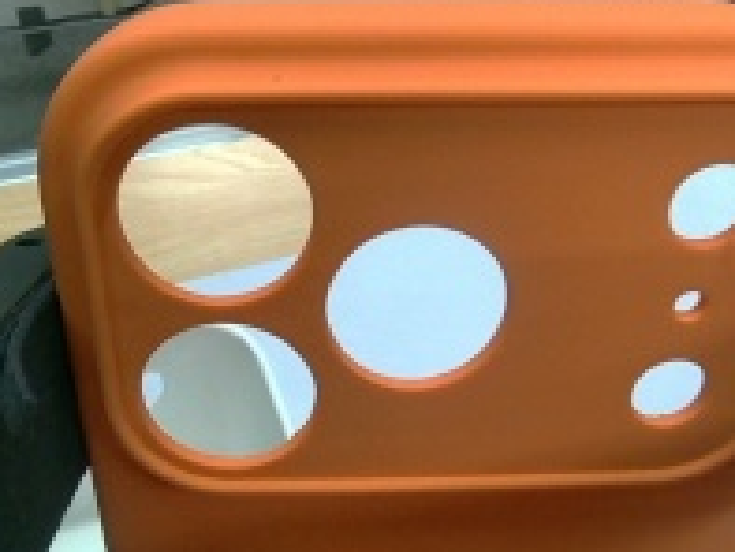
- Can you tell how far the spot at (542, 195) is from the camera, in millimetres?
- The camera is 76 mm from the spot at (542, 195).
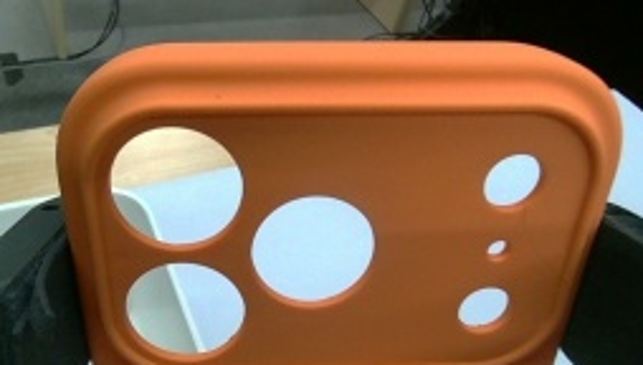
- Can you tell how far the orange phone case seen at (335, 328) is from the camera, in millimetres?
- The camera is 85 mm from the orange phone case seen at (335, 328).
